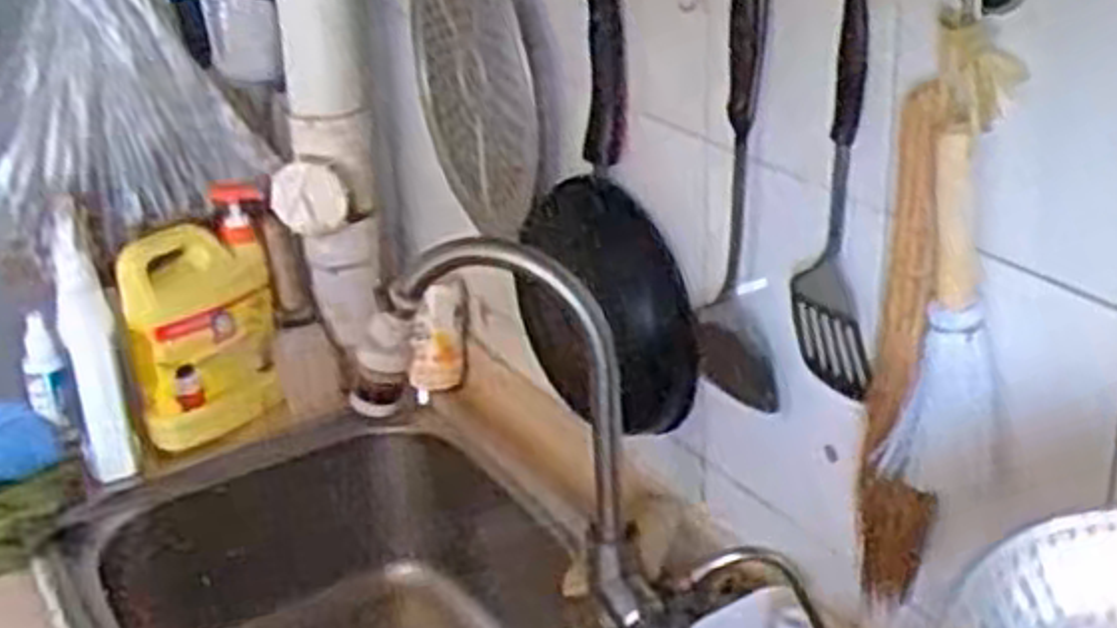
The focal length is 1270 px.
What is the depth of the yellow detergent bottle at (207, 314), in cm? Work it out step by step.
Edges: (175, 223), (227, 436)
True size ≈ 22.0 cm
Size in pixels = √((227 - 175)² + (436 - 223)²) = 219 px
Distance from the camera = focal length × true size / size in pixels = 1270 × 22.0 / 219 = 127.6 cm
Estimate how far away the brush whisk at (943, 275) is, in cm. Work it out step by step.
Edges: (966, 9), (901, 602)
True size ≈ 38.8 cm
Size in pixels = √((966 - 901)² + (602 - 9)²) = 597 px
Distance from the camera = focal length × true size / size in pixels = 1270 × 38.8 / 597 = 82.5 cm
